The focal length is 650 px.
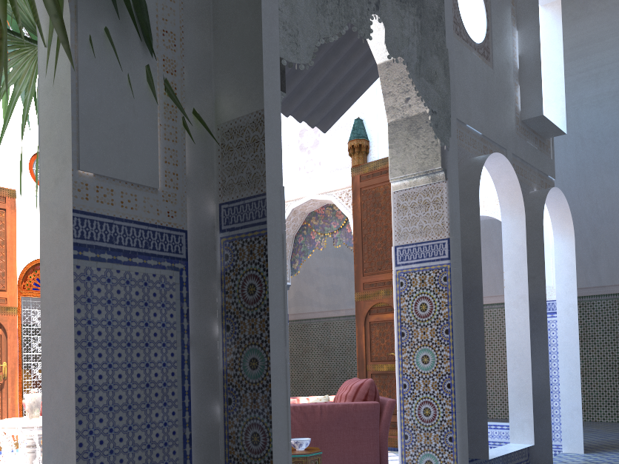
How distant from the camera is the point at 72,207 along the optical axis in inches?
61.6

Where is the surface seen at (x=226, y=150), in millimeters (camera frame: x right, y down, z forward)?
(-266, -255, 2157)

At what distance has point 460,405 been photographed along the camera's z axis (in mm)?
2665

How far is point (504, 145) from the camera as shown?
4149mm

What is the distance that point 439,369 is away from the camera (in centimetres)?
273

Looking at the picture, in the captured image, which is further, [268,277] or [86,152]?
[268,277]

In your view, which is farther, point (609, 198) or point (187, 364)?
point (609, 198)

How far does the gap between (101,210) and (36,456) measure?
8.01 ft

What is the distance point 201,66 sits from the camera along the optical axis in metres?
2.20

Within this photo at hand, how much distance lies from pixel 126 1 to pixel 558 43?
383cm

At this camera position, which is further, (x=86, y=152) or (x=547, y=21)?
(x=547, y=21)

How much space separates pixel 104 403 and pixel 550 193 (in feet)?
12.1

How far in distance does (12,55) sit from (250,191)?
3.23ft

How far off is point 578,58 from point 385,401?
505 centimetres

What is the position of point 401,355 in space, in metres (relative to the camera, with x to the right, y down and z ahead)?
(0.41, 0.55, 2.86)

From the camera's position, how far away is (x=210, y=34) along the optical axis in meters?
2.26

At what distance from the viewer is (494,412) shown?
282 inches

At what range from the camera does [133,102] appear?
6.36 feet

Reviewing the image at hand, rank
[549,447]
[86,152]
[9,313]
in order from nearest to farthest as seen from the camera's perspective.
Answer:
[86,152] → [549,447] → [9,313]

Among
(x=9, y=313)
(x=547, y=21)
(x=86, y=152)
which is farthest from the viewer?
(x=9, y=313)

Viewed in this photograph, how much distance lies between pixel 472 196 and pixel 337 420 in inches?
57.7

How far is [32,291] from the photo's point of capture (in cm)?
646

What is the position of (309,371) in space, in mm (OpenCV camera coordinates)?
(-8, 1944, 8947)
